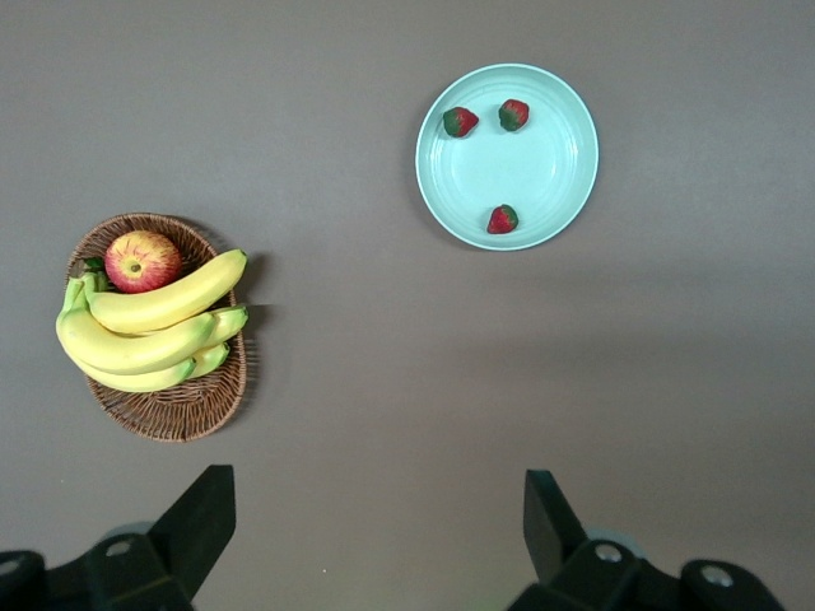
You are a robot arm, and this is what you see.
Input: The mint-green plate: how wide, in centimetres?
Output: 19.8
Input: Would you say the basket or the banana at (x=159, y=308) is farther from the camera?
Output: basket
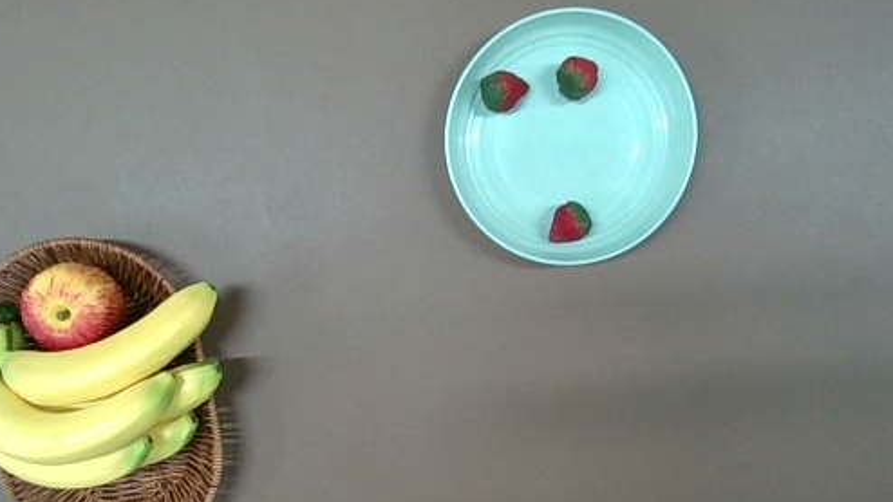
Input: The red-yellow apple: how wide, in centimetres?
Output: 7.6
